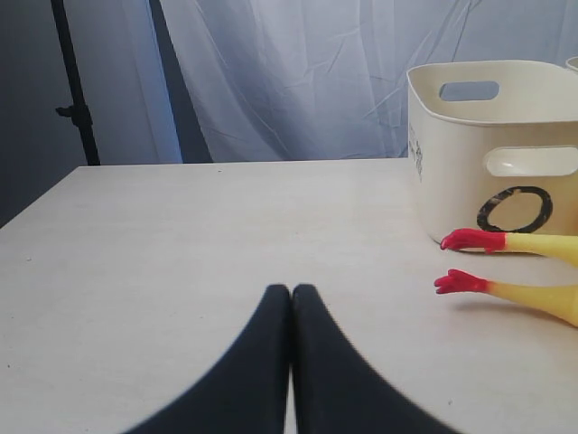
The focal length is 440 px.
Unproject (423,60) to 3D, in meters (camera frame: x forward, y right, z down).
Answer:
(0.748, 0.226, -0.228)

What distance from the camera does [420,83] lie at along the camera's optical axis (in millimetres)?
594

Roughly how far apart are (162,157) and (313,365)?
1.120 meters

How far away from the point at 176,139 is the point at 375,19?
579mm

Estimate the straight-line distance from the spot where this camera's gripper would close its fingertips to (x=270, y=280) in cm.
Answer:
32.8

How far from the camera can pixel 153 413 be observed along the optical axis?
1.055 ft

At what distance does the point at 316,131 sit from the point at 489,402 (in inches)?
24.58

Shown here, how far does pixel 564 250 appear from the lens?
1.082ft

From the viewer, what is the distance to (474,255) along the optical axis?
0.456 meters

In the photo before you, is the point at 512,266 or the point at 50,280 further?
the point at 50,280

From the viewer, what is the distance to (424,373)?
0.335 metres

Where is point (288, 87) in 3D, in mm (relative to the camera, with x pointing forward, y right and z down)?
(840, 1, -206)

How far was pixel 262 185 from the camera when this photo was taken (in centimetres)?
63.3

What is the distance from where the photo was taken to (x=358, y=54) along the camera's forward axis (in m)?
0.764

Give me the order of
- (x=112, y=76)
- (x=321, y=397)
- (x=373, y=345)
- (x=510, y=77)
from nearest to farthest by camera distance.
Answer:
1. (x=321, y=397)
2. (x=373, y=345)
3. (x=510, y=77)
4. (x=112, y=76)

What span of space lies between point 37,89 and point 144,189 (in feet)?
1.850

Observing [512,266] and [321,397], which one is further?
[512,266]

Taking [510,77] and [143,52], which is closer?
[510,77]

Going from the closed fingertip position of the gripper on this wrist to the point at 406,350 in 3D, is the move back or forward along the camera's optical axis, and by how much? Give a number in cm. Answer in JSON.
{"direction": "forward", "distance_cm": 23.6}

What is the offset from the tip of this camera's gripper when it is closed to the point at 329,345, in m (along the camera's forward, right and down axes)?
(-0.034, 0.006, -0.003)

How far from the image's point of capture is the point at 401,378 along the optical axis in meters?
0.333

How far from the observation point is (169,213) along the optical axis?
581mm

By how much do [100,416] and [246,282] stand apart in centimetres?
16.9

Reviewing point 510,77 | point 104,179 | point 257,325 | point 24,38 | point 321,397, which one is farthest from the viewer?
point 24,38

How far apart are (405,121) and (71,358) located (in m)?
0.641

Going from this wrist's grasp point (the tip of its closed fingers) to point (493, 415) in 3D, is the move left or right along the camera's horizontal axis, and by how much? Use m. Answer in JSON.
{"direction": "right", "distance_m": 0.137}

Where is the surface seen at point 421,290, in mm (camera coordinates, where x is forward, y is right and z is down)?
(415, 124, 88)
